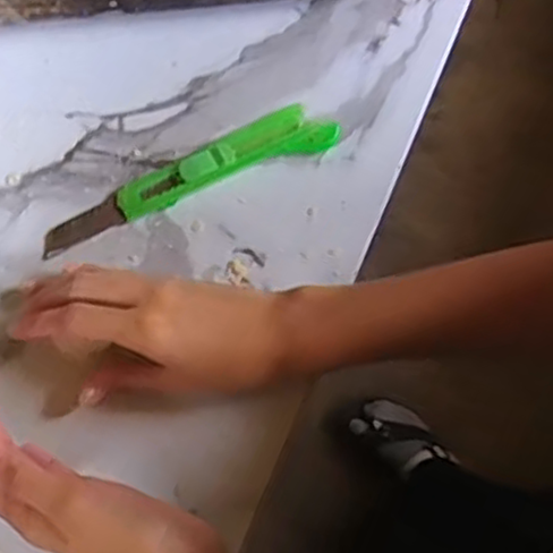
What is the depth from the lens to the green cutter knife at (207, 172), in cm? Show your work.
Edges: (47, 232), (338, 121)
Real size across the line of sight: about 19.3 cm
Apparent size = sqrt((338 - 47)^2 + (232 - 121)^2) = 311 px
Focal length: about 800 px
Distance from the camera = focal length * real size / apparent size = 800 * 19.3 / 311 = 49.6 cm
